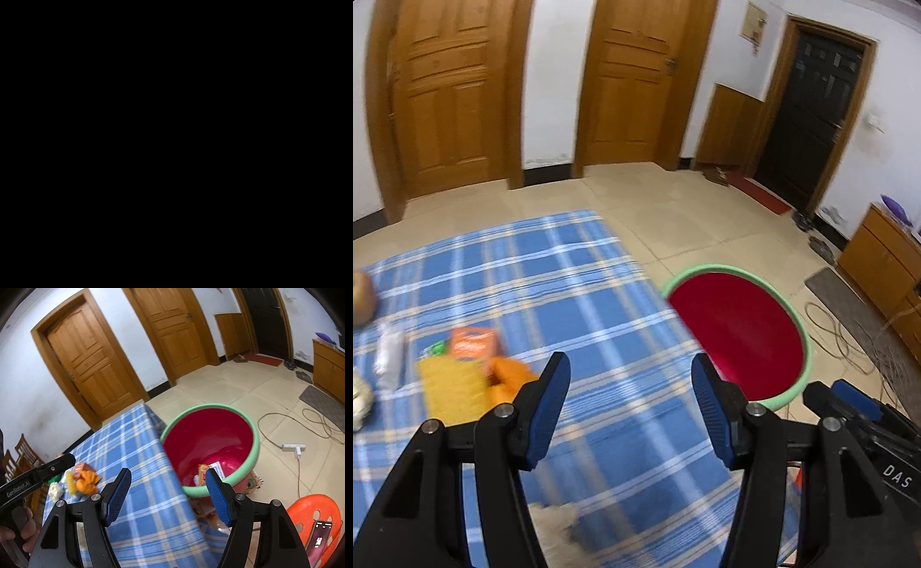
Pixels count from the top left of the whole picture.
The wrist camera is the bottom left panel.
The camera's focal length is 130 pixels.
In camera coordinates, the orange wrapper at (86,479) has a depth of 26.4 cm.
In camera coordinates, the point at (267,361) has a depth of 149.7 cm.
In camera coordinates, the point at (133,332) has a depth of 126.1 cm.
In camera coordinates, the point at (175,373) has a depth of 199.7 cm.
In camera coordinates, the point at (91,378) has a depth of 160.0 cm.
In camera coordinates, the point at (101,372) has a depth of 160.4 cm.
